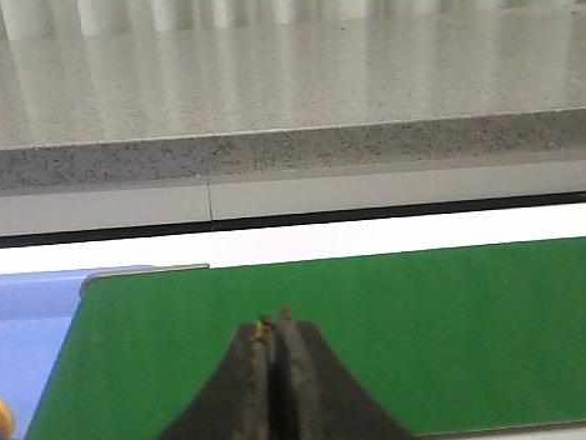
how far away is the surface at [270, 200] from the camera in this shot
approx. 22.6 in
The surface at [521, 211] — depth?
approx. 22.0 in
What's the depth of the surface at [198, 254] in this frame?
approx. 21.0 in
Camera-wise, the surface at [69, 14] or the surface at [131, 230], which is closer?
the surface at [131, 230]
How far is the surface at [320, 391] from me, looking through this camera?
approx. 3.5 in
